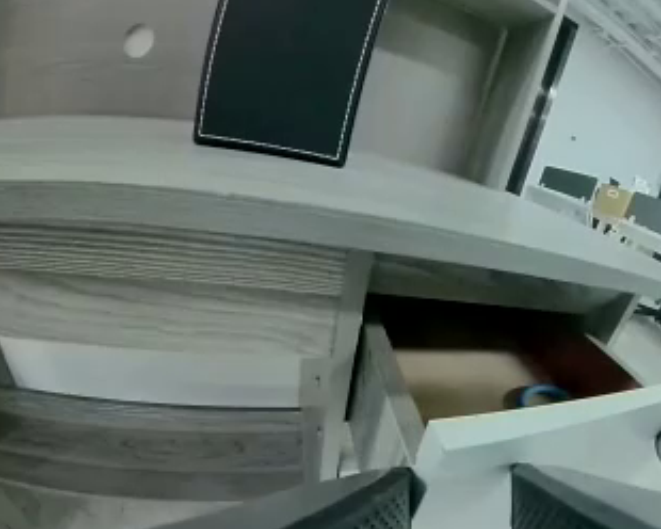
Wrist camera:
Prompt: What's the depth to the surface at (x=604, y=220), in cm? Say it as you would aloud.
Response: one hundred ninety-five centimetres

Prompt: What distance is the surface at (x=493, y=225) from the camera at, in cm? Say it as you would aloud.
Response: thirteen centimetres

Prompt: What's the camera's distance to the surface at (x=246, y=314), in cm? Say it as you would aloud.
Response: fifteen centimetres

